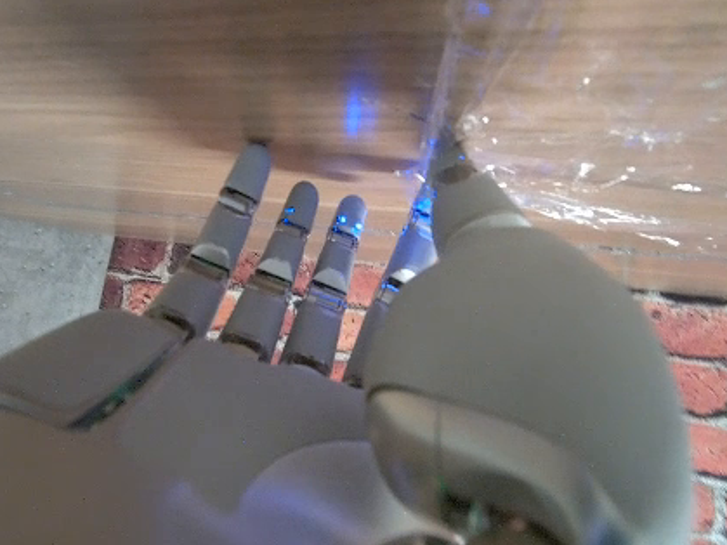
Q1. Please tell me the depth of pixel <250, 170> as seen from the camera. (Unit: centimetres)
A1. 13.0 cm.

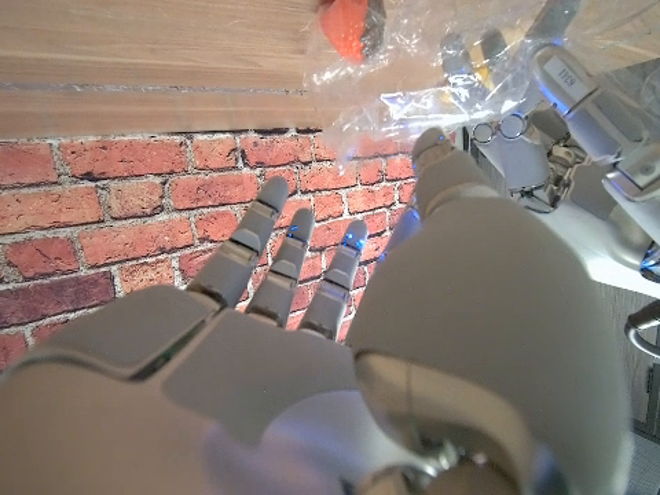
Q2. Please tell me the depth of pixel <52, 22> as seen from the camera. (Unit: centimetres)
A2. 21.4 cm.

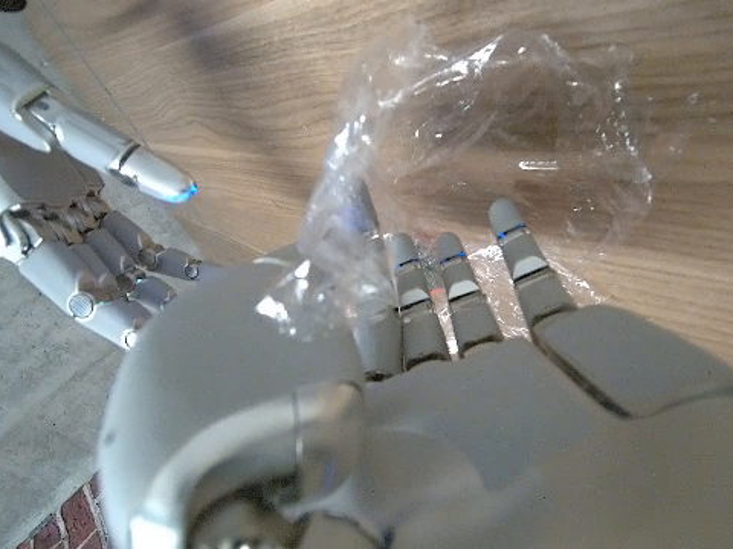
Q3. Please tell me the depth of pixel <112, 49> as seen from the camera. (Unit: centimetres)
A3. 44.3 cm.

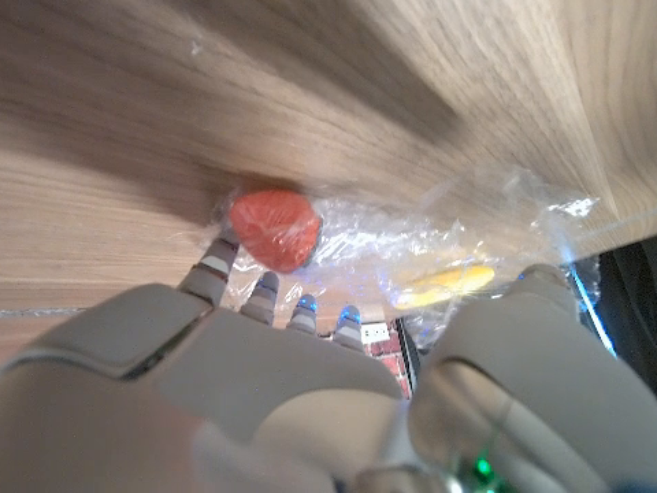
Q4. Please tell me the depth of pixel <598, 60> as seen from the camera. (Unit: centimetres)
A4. 13.2 cm.

